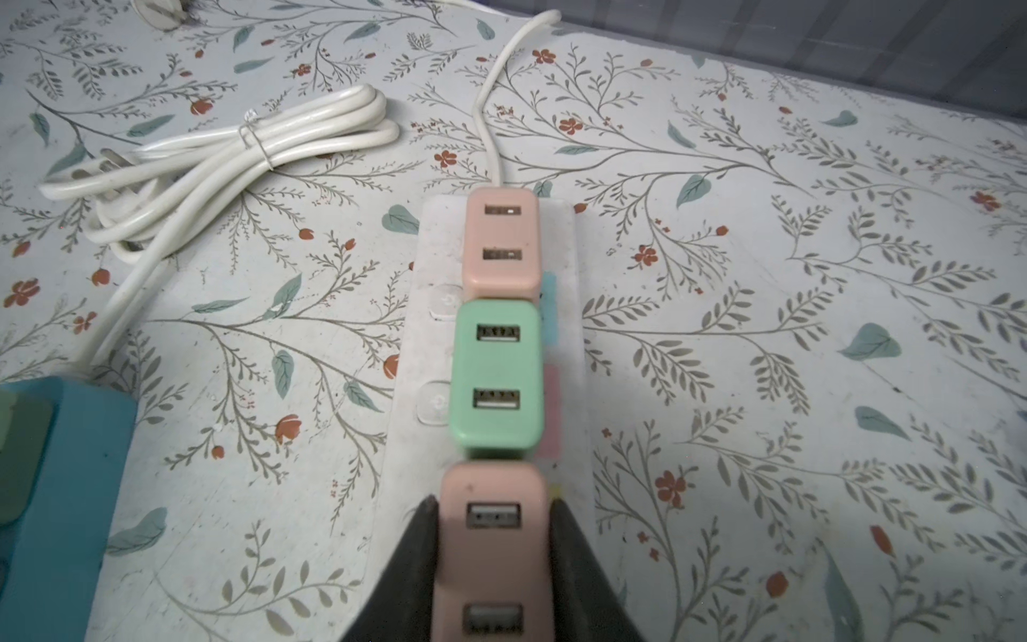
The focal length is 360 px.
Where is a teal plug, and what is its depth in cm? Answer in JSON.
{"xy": [497, 409], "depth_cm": 9.6}
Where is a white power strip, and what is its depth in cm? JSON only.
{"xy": [422, 451], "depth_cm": 13.4}
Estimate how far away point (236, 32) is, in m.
0.298
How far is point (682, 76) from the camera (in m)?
0.275
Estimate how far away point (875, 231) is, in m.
0.214
